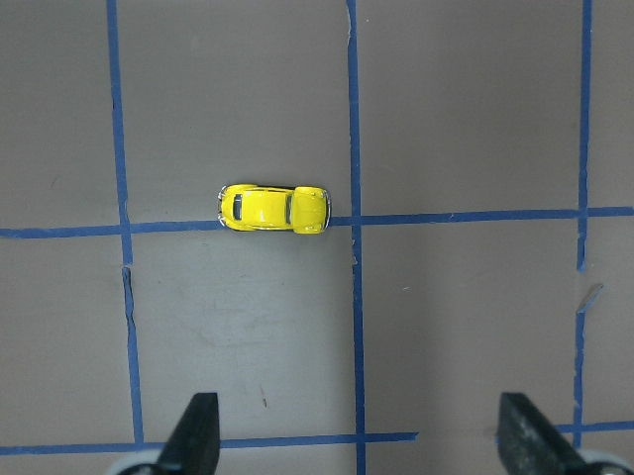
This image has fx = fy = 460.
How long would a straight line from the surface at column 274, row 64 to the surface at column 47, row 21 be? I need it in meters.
~0.232 m

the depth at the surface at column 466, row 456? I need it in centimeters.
~51.0 cm

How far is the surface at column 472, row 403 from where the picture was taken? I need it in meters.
~0.505 m

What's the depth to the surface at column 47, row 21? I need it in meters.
~0.458 m

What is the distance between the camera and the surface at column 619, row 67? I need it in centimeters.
~47.5 cm

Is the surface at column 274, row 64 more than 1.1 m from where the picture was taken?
no

